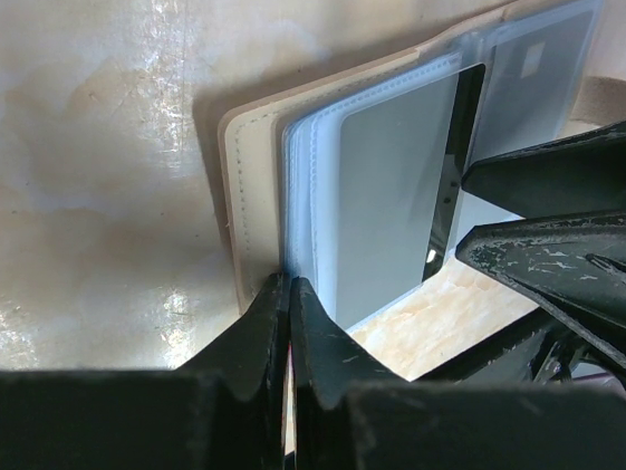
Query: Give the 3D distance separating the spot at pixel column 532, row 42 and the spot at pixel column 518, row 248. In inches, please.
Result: 2.8
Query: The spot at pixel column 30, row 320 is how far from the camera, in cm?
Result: 10.6
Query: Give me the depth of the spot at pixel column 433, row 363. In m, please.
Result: 0.279
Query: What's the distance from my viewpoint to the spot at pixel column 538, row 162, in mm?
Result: 165
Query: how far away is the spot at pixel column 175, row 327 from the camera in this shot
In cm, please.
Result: 13.6
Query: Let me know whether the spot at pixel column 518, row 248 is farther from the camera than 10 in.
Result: no
